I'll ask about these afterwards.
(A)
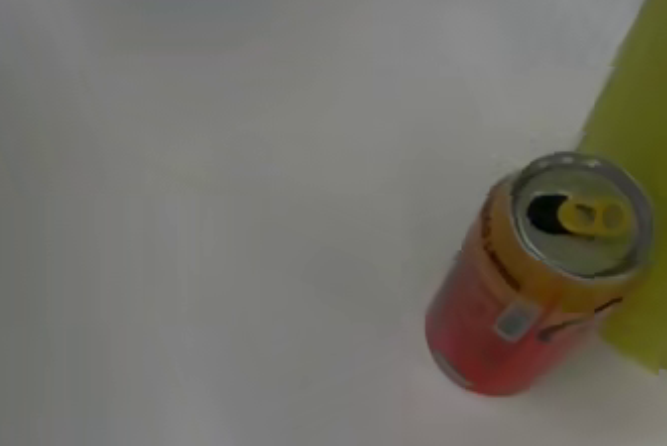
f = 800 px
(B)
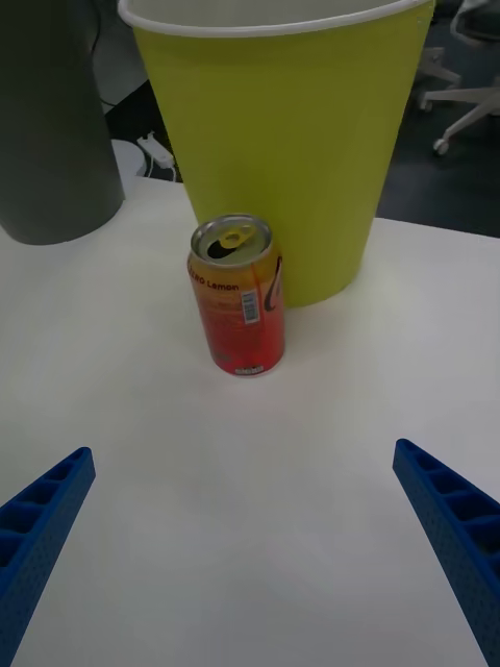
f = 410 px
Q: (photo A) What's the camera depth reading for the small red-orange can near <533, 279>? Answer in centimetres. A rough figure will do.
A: Roughly 28 cm
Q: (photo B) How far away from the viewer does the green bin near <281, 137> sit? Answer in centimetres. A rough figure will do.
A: Roughly 25 cm
